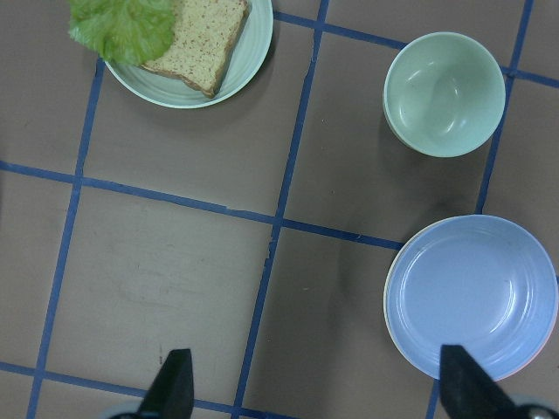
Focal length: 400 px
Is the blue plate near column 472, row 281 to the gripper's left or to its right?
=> right
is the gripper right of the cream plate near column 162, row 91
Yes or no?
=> Yes.
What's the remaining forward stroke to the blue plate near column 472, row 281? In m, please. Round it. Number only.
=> 0.33
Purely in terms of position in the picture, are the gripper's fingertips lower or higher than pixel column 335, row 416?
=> Higher.
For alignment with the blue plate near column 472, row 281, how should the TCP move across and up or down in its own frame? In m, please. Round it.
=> right by 0.22, down by 0.07
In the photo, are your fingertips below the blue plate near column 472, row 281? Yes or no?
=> Yes.
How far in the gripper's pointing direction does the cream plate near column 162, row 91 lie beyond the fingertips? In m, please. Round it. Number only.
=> 0.33
